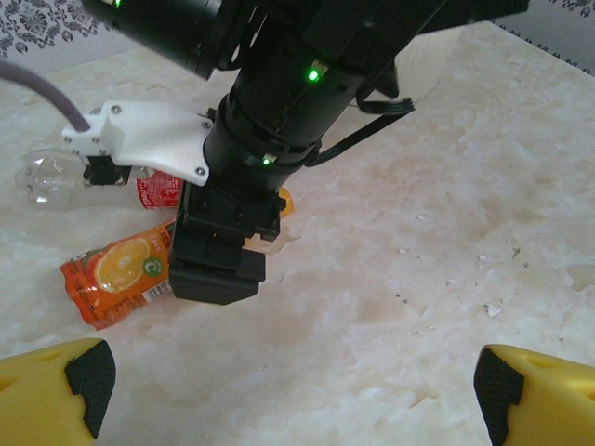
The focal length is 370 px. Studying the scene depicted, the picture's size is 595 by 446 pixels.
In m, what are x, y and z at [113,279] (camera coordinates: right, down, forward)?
(-0.137, 0.041, 0.280)

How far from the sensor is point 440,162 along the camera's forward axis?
449 millimetres

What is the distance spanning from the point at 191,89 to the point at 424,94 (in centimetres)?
33.1

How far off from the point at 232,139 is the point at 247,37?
51mm

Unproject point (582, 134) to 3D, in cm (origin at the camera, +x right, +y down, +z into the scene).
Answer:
(39.4, -12.4, 48.9)

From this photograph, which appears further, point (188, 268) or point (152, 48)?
point (188, 268)

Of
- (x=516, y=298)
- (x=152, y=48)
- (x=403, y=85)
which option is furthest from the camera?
(x=403, y=85)

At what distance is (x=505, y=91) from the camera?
54.1cm

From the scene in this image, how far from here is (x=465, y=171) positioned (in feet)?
1.448

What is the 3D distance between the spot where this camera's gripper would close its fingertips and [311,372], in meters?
0.225

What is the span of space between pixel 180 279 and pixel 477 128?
44.6 centimetres

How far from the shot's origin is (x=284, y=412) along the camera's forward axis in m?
0.283

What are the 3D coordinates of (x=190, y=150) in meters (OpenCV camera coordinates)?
(-0.060, -0.045, 0.218)

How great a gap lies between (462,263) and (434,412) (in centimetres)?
14.8

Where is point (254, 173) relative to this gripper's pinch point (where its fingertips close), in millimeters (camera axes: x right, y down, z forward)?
(-22, -64, 112)

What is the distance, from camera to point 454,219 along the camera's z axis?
1.304ft

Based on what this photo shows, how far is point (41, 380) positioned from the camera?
0.225 ft

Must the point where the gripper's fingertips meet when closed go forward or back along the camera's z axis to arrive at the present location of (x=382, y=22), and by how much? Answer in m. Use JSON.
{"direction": "forward", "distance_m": 0.029}

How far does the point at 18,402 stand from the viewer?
0.207ft

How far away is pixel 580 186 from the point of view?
0.433m

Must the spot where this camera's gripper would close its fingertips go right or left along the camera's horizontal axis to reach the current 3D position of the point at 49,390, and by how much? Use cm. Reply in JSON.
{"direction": "left", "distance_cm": 4.8}

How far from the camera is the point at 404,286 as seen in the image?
0.349 meters

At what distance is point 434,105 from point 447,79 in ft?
0.244

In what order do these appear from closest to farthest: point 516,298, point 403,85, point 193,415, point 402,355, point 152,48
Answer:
1. point 152,48
2. point 193,415
3. point 402,355
4. point 516,298
5. point 403,85

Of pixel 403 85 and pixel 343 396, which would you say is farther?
pixel 403 85

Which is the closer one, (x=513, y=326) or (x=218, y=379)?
(x=218, y=379)

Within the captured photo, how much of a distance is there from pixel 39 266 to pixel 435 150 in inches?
18.06
